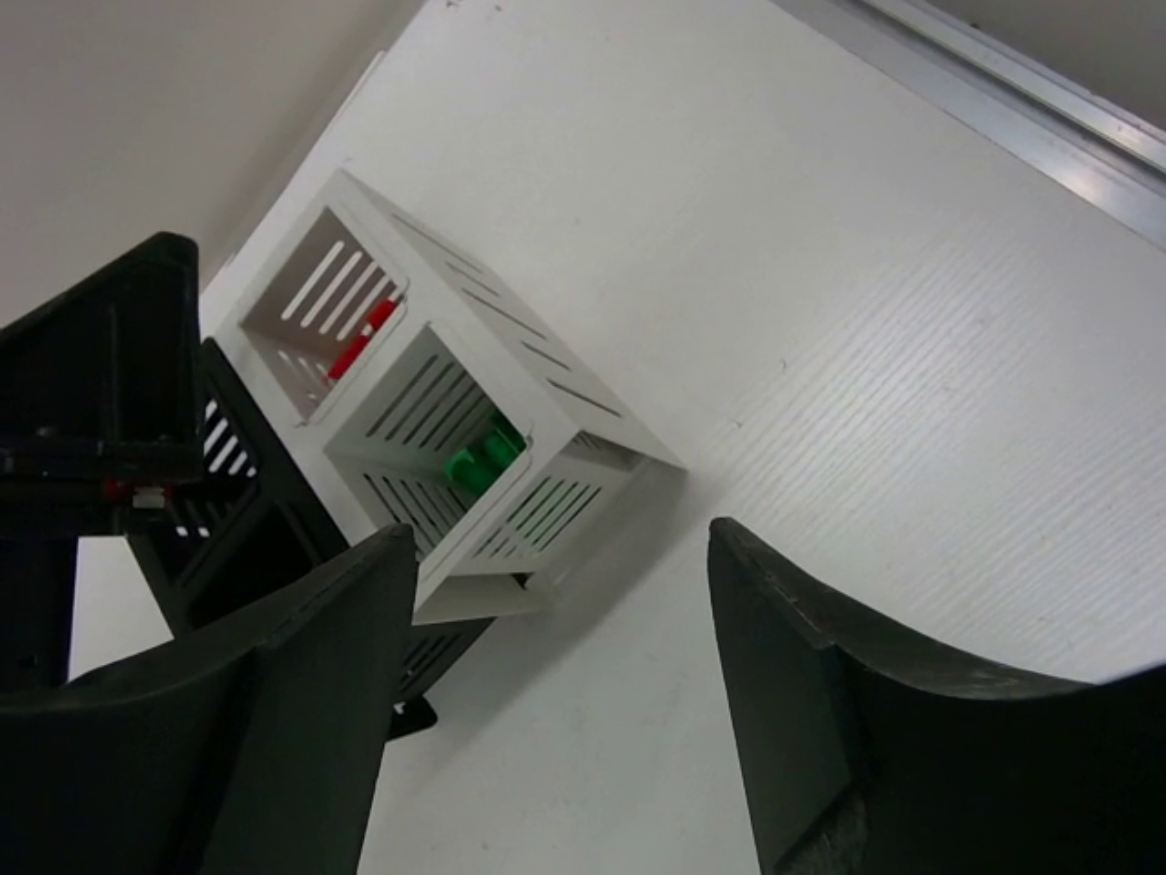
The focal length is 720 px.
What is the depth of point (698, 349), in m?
0.384
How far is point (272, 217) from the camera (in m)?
0.553
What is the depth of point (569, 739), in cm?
38.4
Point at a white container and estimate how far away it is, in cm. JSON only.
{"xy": [463, 350], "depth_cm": 28.9}
